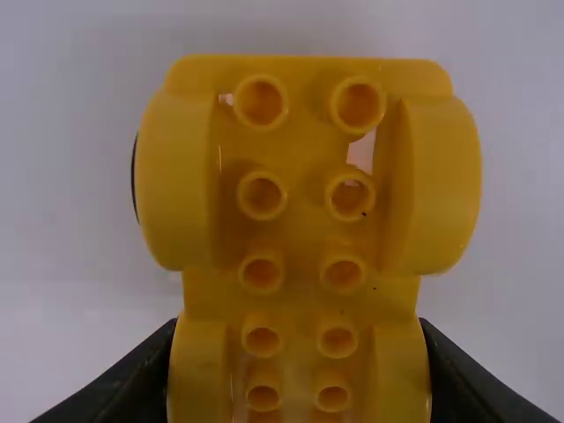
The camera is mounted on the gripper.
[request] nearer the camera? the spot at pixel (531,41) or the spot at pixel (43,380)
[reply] The spot at pixel (531,41) is nearer the lens.
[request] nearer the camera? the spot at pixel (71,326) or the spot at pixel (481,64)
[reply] The spot at pixel (481,64) is nearer the lens.
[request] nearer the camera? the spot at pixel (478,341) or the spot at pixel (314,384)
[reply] The spot at pixel (314,384) is nearer the lens.
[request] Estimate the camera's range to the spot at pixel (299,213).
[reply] I'd say 2.8 inches.
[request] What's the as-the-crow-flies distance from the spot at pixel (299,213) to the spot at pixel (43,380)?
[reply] Best guess: 6.6 inches.
